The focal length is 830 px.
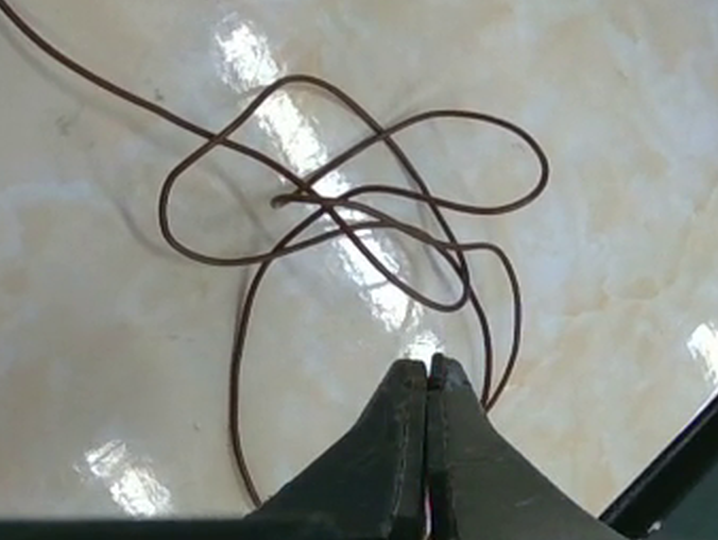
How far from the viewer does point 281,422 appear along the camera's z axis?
0.229 metres

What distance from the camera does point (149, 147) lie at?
0.209 meters

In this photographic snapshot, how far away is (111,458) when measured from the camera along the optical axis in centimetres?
21.1

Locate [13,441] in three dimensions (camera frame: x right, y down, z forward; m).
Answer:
(-0.081, 0.040, 0.201)

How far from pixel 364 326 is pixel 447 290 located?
0.029 meters

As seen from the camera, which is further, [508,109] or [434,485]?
[508,109]

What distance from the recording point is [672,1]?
279mm

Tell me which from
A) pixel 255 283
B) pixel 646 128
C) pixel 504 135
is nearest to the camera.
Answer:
pixel 255 283

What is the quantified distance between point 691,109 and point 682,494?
14.0 centimetres

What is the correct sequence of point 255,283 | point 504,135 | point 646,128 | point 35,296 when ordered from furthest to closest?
1. point 646,128
2. point 504,135
3. point 255,283
4. point 35,296

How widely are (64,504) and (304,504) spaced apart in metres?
0.143

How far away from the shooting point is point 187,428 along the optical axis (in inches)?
8.60

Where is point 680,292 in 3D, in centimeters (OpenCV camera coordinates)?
(11.6, 0.8, 29.0)

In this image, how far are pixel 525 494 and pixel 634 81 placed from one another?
221 mm

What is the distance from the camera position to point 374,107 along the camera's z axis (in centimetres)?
23.4

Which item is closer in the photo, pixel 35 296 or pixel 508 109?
pixel 35 296

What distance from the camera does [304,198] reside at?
8.88 inches

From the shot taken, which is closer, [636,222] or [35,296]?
[35,296]

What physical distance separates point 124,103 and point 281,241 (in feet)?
0.172

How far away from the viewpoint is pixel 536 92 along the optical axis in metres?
0.257

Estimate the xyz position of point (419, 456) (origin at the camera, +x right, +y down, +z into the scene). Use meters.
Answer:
(0.007, 0.022, 0.099)

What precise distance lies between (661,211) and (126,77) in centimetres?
18.2

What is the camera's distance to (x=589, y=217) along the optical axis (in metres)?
0.270
